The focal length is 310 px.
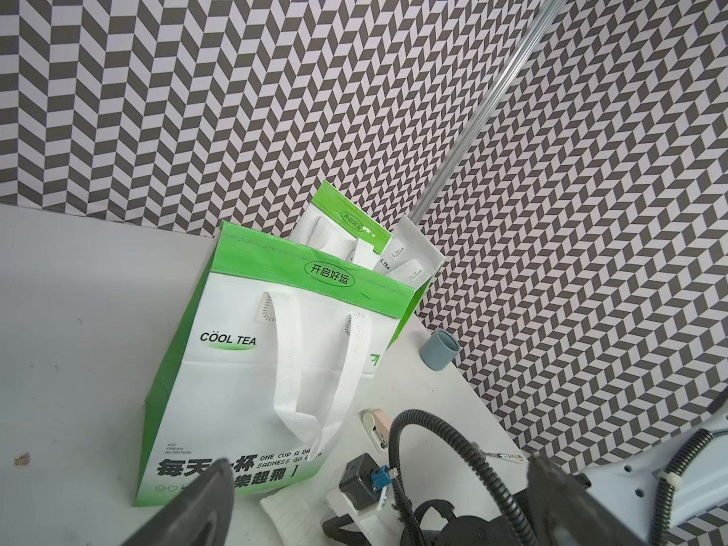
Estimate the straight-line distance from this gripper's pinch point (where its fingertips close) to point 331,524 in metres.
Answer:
0.329

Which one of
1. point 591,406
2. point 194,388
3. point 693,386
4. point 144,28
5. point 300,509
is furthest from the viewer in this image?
point 591,406

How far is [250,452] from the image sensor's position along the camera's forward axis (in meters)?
0.296

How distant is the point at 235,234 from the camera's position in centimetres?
21.7

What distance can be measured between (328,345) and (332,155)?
51.5 centimetres

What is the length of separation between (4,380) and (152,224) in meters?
0.348

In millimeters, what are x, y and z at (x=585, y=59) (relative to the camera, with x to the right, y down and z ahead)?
(496, -449, 715)

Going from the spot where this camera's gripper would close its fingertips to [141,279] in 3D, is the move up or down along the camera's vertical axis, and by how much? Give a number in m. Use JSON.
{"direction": "up", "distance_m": 0.045}

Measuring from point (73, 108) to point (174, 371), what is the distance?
434mm

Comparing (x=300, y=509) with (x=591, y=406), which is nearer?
(x=300, y=509)

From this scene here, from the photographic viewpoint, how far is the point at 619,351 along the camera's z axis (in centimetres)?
63.2

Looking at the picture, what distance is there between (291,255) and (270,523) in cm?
28.6

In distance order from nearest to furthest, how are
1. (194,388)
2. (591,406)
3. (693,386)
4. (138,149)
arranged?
(194,388) < (138,149) < (693,386) < (591,406)

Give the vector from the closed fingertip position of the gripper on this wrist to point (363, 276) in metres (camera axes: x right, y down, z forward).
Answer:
(0.000, -0.052, 0.201)

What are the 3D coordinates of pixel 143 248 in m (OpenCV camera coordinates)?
(-0.369, -0.036, 0.520)

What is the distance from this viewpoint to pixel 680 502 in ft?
0.715

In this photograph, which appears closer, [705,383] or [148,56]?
[148,56]

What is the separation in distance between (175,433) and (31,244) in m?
0.370

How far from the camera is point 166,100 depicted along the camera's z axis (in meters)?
0.496

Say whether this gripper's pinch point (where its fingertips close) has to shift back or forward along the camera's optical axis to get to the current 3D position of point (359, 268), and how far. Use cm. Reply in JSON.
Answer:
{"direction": "forward", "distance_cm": 19.6}

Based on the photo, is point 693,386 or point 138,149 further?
point 693,386

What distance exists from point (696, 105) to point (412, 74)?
21.16 inches

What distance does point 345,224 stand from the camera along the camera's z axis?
423 mm

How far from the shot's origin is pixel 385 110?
28.11 inches

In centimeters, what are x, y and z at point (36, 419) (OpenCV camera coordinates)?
(-31.5, 13.2, 28.9)

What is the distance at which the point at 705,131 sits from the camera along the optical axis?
0.577 meters

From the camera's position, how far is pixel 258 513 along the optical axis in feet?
1.065
